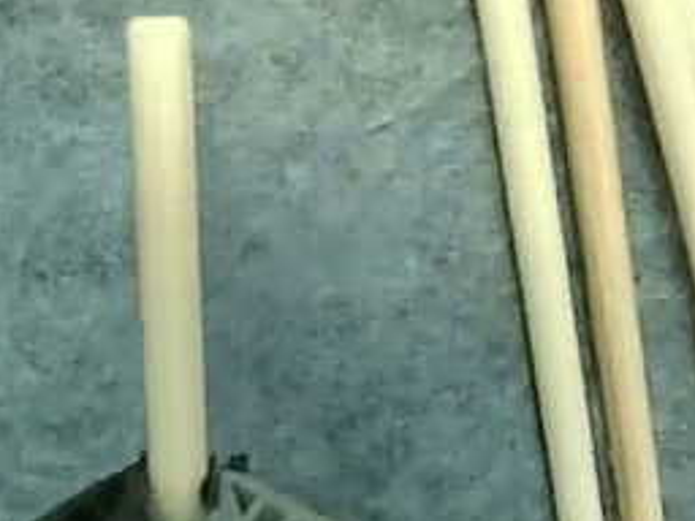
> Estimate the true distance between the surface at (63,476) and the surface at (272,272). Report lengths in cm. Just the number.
4.0
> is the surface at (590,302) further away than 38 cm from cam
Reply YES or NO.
NO.
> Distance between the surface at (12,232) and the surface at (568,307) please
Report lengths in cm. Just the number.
6.9
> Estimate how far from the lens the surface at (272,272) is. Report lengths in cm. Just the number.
15.2
